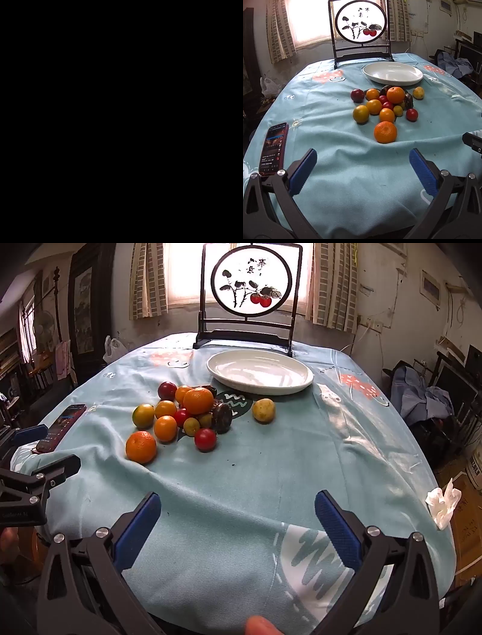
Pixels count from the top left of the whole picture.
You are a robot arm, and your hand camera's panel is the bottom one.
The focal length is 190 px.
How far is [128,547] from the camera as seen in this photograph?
62 millimetres

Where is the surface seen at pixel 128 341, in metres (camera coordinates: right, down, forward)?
(-1.003, -0.899, 1.293)

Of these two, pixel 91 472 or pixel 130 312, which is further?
pixel 130 312

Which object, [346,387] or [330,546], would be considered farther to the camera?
[346,387]

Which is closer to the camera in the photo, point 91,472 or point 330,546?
point 330,546

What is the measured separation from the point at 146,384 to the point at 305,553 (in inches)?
17.64

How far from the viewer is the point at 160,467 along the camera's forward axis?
0.223 m

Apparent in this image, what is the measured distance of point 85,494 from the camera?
0.542 ft

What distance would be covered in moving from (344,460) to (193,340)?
739 mm

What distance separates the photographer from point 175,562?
0.131 metres

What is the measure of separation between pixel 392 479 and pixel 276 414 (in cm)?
22.7

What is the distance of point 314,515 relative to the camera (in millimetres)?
180

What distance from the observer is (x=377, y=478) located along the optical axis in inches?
8.14

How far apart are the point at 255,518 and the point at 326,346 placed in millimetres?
1324

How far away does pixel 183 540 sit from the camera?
0.485 feet

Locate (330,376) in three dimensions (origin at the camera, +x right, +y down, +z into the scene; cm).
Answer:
(26.2, -17.9, 45.9)

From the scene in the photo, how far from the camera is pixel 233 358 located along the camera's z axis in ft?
1.591
